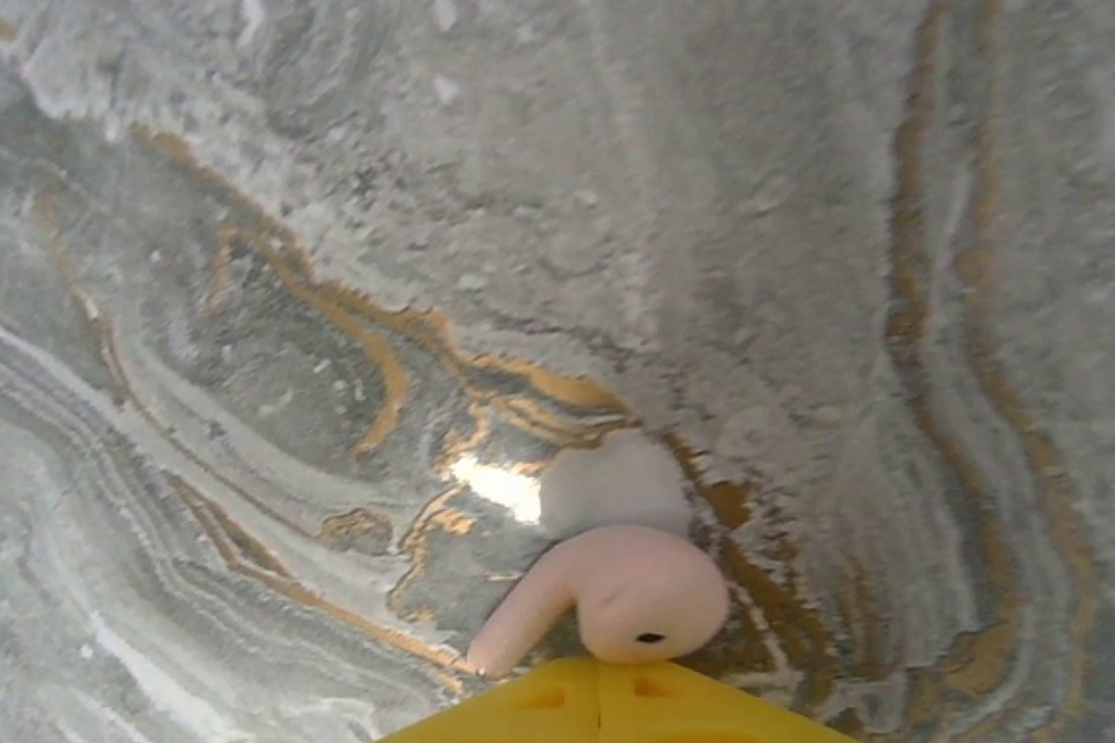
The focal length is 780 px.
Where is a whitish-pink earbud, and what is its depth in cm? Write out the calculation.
Location: (646, 589)
Opposite edges: (588, 532), (600, 658)
Apparent size = √((600 − 588)² + (658 − 532)²) = 127 px
True size ≈ 1.4 cm
Depth = focal length × true size ÷ apparent size = 780 × 1.4 ÷ 127 = 8.6 cm
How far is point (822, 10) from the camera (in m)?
0.066
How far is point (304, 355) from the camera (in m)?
0.091
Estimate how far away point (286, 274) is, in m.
0.088
